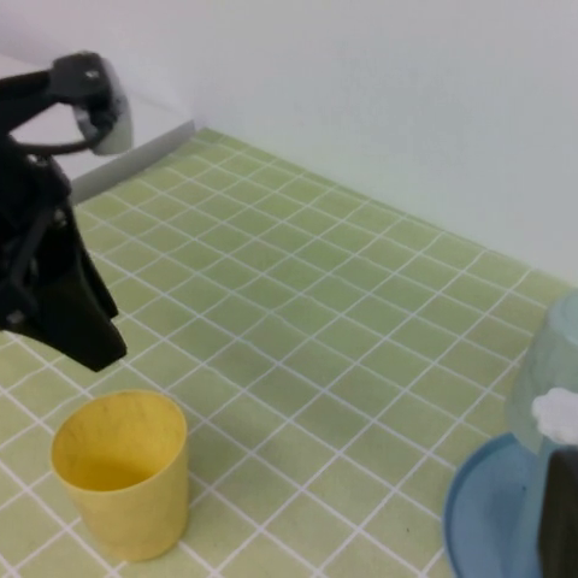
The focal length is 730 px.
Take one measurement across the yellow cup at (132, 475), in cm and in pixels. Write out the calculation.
Real size: about 7.4 cm
Endpoints: (57, 475), (187, 475)
Apparent size = 187 - 57 = 130 px
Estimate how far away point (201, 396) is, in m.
0.577
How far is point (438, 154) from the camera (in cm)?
71.0
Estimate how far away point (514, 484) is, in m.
0.487
